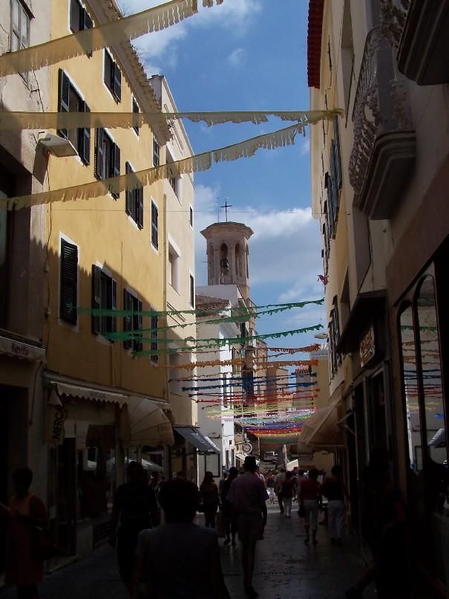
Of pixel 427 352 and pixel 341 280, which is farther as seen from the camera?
pixel 341 280

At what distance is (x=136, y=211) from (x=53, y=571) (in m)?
11.0

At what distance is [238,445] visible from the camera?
2132 inches

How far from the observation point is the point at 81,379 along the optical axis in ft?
50.8

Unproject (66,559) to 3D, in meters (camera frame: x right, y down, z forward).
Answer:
(-2.91, 4.78, 13.78)

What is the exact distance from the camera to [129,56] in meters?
20.7

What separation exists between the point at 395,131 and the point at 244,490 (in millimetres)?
5774

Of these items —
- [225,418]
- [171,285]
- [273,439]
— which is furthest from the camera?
[273,439]

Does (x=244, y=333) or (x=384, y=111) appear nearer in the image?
(x=384, y=111)

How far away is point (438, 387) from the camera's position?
6344 millimetres

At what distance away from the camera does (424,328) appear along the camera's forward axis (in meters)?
6.94

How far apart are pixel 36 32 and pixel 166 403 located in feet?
43.5

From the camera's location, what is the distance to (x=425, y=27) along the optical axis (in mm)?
4855

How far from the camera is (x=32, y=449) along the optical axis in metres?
12.4

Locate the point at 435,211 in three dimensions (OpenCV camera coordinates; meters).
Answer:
(1.70, -0.71, 6.03)

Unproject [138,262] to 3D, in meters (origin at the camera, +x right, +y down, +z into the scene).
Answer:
(-2.44, -1.04, 21.19)

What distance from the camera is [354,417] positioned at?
1563cm

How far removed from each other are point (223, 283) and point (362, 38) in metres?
58.8

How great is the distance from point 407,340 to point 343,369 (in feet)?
38.0

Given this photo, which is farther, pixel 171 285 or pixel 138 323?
pixel 171 285

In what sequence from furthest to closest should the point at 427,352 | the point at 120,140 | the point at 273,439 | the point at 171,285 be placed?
the point at 273,439, the point at 171,285, the point at 120,140, the point at 427,352

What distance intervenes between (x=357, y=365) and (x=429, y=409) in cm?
719

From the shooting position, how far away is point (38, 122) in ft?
27.9
